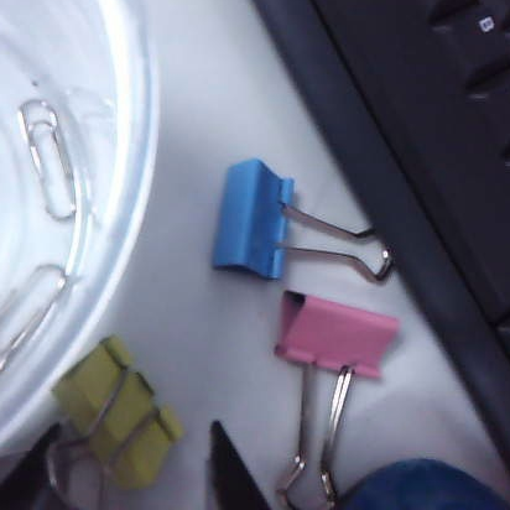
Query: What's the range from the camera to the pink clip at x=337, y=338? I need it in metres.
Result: 0.132
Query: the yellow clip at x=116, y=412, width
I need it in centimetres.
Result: 1.7
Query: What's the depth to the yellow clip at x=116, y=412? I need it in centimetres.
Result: 11.1
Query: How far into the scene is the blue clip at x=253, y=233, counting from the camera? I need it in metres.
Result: 0.128
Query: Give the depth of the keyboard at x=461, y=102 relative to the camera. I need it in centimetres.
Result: 13.8
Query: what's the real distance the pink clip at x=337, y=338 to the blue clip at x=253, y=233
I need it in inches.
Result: 1.3
